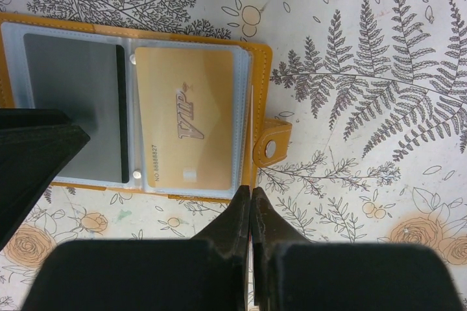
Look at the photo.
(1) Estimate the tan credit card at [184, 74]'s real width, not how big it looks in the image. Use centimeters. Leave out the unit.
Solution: 5.3
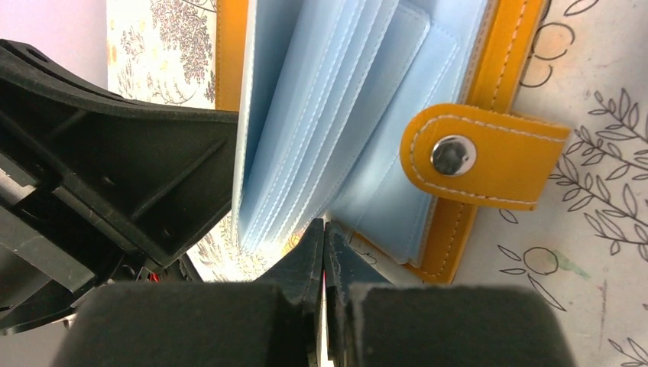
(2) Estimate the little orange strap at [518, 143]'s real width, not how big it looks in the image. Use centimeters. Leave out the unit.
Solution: 2.2
